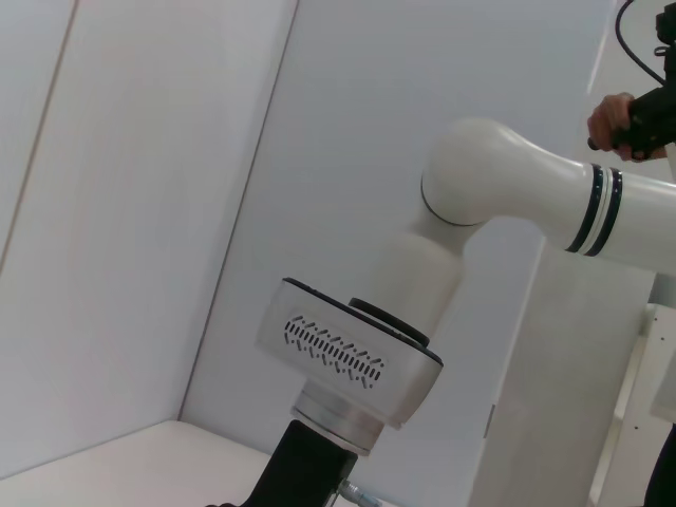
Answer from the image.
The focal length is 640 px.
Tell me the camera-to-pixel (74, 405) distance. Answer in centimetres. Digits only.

65.0

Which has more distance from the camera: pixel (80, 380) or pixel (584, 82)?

pixel (584, 82)

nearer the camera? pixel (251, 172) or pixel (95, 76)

pixel (95, 76)

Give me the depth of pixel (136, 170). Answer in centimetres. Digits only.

63.6

